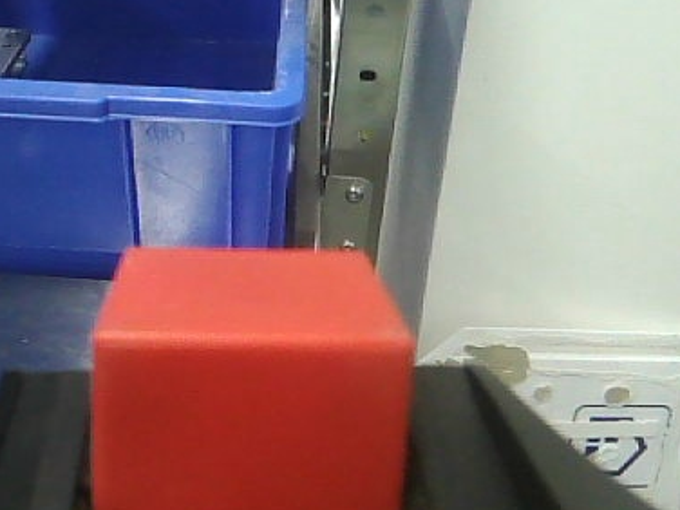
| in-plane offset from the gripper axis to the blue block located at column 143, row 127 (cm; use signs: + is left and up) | (+5, -9) |
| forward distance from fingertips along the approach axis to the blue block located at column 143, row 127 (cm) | 42 |
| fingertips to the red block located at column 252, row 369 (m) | 0.04 |
